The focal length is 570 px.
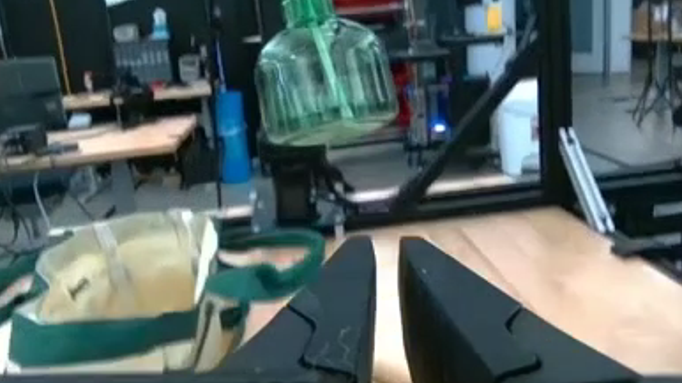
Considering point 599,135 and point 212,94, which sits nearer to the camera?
point 212,94

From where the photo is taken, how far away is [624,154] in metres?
4.191

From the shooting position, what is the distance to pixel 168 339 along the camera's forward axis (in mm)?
275

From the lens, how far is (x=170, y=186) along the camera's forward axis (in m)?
3.945

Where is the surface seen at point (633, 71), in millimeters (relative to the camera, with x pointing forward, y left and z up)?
(5299, -2736, 1127)

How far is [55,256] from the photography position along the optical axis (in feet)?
1.234

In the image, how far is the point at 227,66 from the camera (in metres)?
4.450

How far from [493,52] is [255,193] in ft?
12.640

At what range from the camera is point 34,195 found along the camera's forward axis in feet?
8.776

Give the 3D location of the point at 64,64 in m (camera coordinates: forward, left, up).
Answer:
(4.535, 2.230, 1.027)

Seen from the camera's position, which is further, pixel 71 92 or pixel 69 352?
pixel 71 92

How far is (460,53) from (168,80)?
2281mm

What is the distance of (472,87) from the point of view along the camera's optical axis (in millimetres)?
4185

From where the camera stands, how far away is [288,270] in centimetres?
29.4

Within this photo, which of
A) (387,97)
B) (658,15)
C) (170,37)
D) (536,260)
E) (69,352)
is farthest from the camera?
(658,15)

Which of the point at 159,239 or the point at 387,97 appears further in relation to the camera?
the point at 159,239

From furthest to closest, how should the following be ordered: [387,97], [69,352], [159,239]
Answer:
[159,239] → [387,97] → [69,352]

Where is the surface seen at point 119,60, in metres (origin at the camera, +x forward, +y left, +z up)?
(4.478, 1.761, 1.041)

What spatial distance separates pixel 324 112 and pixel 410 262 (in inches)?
9.68

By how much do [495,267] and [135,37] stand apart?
4.454 meters

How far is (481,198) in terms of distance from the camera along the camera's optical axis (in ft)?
2.639

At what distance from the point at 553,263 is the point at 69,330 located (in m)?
0.501

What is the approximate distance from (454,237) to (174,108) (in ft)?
12.693
